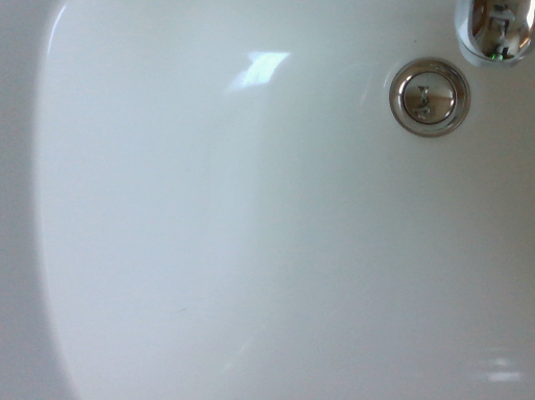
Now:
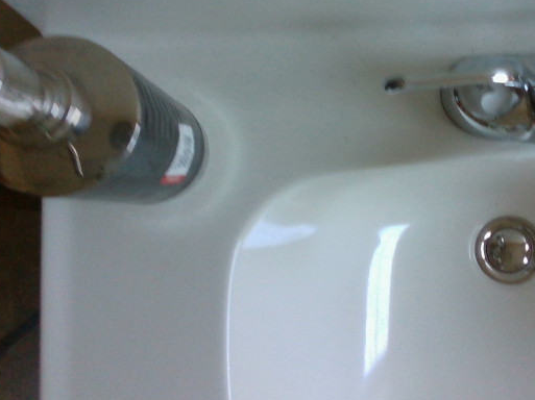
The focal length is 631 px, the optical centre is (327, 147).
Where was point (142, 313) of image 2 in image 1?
out of view
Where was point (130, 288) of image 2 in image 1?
out of view
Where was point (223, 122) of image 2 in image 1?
out of view
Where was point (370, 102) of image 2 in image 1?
out of view
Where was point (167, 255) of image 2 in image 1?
out of view
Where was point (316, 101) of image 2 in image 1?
out of view
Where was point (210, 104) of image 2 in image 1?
out of view
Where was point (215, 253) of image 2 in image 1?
[9, 9]
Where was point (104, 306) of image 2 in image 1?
out of view
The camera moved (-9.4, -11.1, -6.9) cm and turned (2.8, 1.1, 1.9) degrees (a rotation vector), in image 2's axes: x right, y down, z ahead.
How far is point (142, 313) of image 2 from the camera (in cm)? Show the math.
Match in image 1: out of view, so can't triangulate
Depth ≈ 37.4 cm
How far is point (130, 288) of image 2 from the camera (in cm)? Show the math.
Match in image 1: out of view, so can't triangulate
Depth ≈ 37.5 cm
